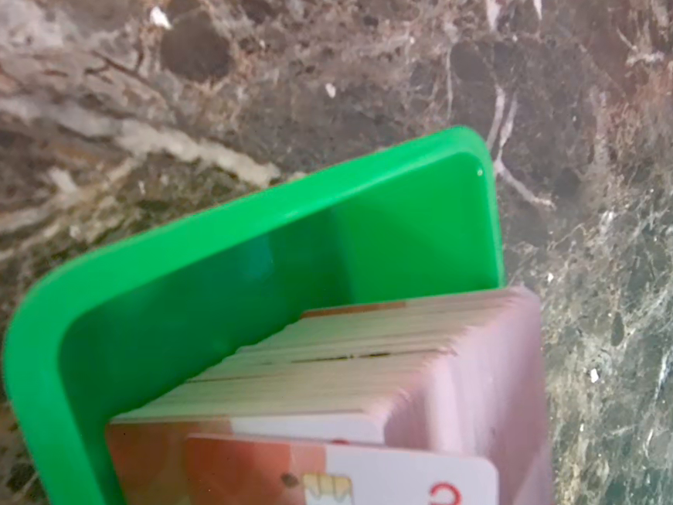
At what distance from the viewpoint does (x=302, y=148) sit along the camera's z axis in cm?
13.0

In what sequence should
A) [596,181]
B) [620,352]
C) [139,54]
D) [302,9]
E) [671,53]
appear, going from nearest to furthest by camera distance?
[139,54]
[302,9]
[596,181]
[620,352]
[671,53]

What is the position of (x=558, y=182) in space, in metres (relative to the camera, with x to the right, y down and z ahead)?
(0.087, -0.025, 0.218)

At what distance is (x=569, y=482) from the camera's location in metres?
0.238

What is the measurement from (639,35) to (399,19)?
16.9cm

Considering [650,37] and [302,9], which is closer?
[302,9]

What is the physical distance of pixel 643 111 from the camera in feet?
0.893

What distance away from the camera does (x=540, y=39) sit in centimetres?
20.3

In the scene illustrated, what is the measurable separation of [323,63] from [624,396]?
0.236 meters

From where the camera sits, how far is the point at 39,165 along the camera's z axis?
90 mm

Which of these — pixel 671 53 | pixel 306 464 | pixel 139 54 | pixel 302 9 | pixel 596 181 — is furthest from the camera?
pixel 671 53

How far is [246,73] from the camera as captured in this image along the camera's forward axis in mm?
119

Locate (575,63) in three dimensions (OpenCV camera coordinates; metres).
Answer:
(0.094, -0.069, 0.223)

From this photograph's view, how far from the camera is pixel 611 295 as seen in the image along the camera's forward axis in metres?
0.258

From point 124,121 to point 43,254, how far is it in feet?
0.093

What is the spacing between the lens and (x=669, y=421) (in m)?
0.324

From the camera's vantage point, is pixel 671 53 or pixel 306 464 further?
pixel 671 53

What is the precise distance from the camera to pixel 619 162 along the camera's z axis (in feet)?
0.841

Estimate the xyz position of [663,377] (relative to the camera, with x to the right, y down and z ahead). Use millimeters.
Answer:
(188, 69, 312)

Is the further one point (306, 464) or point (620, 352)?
point (620, 352)

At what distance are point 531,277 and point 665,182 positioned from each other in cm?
14.1

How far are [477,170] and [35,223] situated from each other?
0.084 meters

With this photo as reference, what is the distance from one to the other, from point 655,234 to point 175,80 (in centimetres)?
27.3
